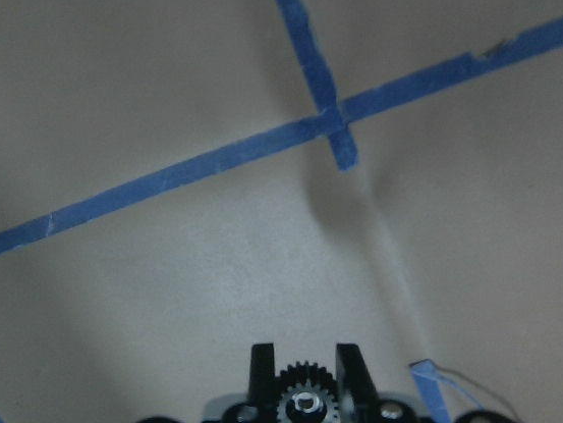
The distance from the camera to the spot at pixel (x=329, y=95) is 7 in.
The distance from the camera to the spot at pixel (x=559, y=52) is 7 in.
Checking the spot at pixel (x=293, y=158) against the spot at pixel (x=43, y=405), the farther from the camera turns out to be the spot at pixel (x=43, y=405).
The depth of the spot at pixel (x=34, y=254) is 9 in.
